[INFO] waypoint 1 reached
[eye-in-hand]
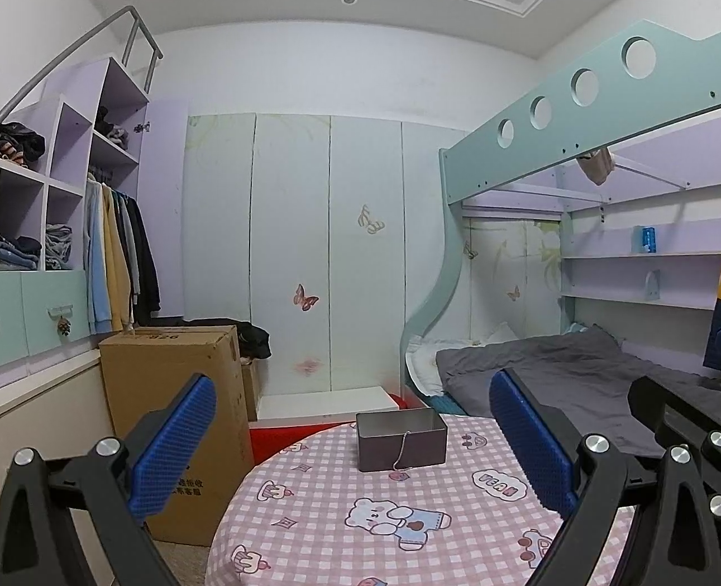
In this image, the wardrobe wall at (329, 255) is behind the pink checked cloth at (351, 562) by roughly 1.42 m.
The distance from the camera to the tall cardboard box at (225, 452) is 0.97 m.
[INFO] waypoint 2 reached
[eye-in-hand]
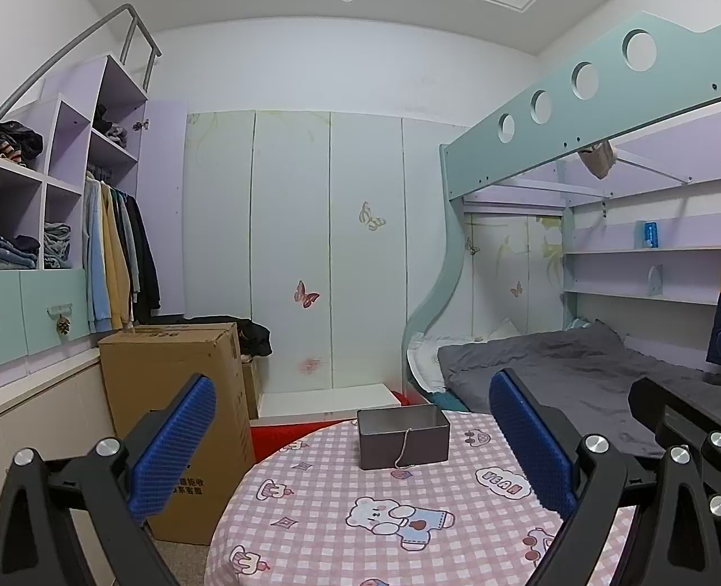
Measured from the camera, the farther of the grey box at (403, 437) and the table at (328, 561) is the grey box.
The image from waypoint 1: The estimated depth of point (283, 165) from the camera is 1.64 m.
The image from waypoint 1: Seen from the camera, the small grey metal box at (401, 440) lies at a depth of 0.50 m.
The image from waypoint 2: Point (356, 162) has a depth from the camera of 1.70 m.
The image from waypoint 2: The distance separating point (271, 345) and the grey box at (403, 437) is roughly 1.28 m.
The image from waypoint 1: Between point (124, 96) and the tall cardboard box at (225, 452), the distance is 1.68 m.
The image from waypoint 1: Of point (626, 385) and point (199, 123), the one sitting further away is point (199, 123).
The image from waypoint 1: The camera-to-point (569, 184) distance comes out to 1.89 m.
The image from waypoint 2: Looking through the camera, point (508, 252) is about 1.90 m away.
